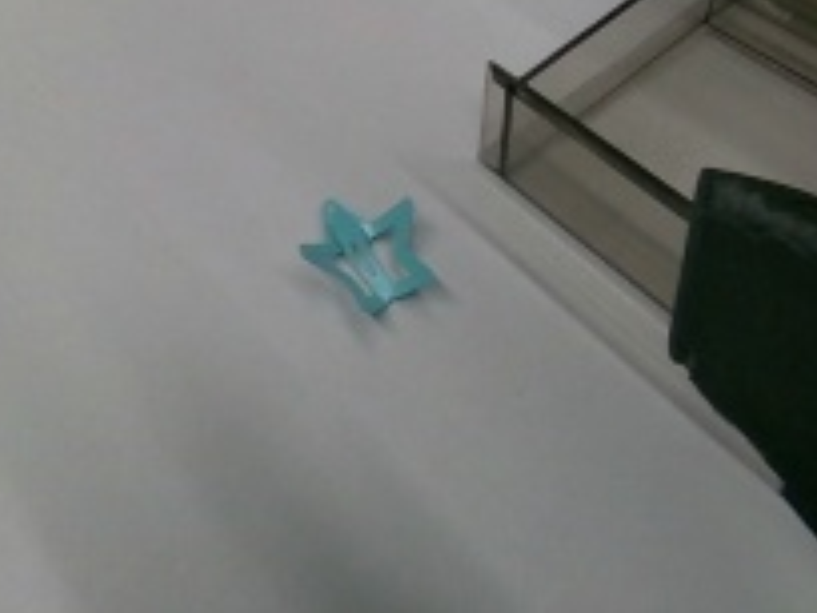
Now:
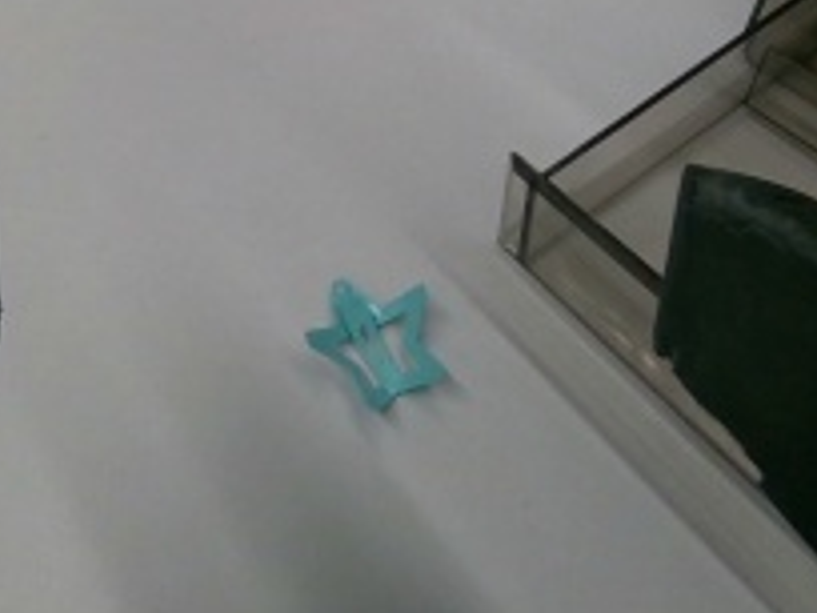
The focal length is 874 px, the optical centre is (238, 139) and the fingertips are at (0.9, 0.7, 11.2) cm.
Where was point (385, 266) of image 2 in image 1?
[370, 183]
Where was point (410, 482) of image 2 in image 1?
[407, 380]
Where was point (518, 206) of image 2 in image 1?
[496, 116]
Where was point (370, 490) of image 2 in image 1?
[369, 390]
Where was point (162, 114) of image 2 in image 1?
[148, 59]
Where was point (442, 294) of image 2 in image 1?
[428, 206]
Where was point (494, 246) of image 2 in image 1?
[475, 161]
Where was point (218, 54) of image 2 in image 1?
[199, 0]
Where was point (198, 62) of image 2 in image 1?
[180, 9]
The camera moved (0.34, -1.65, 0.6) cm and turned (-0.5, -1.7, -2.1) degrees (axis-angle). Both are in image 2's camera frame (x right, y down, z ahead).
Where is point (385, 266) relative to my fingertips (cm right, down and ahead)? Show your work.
Same point in image 1: (370, 183)
Lens distortion: small
Without the rotation = (370, 183) rotated by (0.5, 1.7, 2.1) degrees = (395, 181)
Shift in y = 181 - 266 = -85 px
Pixels from centre = 181 - 139 = 42 px
Depth = (focal length · move down - pixels from centre · move ahead) / shift = (874 · (-1.65) - 42 · 0.6) / (-85) = (-1442.1 - 25.2) / (-85) = -1467.3 / (-85) = 17.3 cm
Right of the camera = (x - centre x) · depth / focal length = (385 - 238) · 17.3 / 874 = 2.9 cm
Down from the camera = (y - centre y) · depth / focal length = (266 - 139) · 17.3 / 874 = 2.5 cm
From the fingertips = (right, down, depth) - fingertips = (2.9, 2.5, 17.3) - (0.9, 0.7, 11.2) = (2.0, 1.8, 6.1) cm
Is that point where the fingertips would close? no
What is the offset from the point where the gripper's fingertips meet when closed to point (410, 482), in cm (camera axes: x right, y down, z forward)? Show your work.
Same point in image 1: (407, 380)
Lens distortion: small
Without the rotation = (407, 380) rotated by (0.5, 1.7, 2.1) degrees = (425, 380)
Shift in y = 380 - 482 = -102 px
Pixels from centre = 380 - 139 = 241 px
Depth = (focal length · move down - pixels from centre · move ahead) / shift = (874 · (-1.65) - 241 · 0.6) / (-102) = (-1442.1 - 144.6) / (-102) = -1586.7 / (-102) = 15.6 cm
Right of the camera = (x - centre x) · depth / focal length = (410 - 238) · 15.6 / 874 = 3.1 cm
Down from the camera = (y - centre y) · depth / focal length = (482 - 139) · 15.6 / 874 = 6.1 cm
From the fingertips = (right, down, depth) - fingertips = (3.1, 6.1, 15.6) - (0.9, 0.7, 11.2) = (2.2, 5.4, 4.4) cm
Is that point where the fingertips would close? no
